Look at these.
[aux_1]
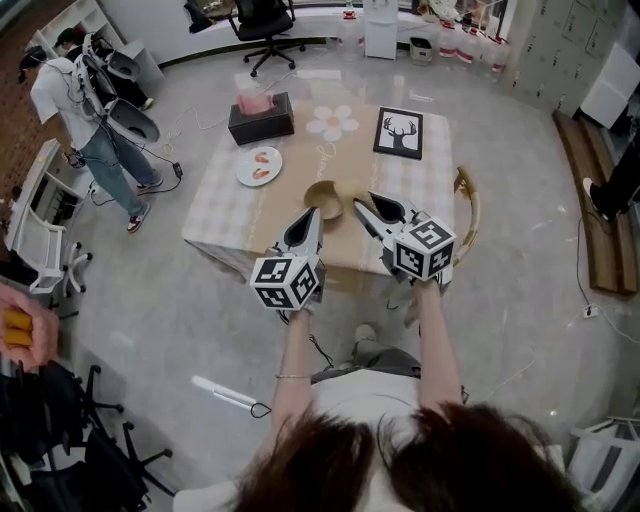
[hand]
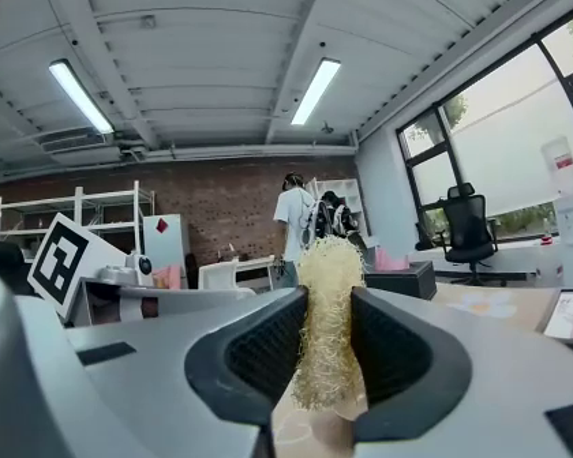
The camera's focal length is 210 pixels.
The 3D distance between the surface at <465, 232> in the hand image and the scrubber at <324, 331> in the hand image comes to 8.8 feet.
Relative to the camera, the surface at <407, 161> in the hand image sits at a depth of 10.2 feet.
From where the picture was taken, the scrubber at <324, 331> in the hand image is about 0.3 feet away.
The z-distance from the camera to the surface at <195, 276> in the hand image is 10.3 feet.
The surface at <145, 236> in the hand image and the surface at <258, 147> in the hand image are 7.4 feet apart.
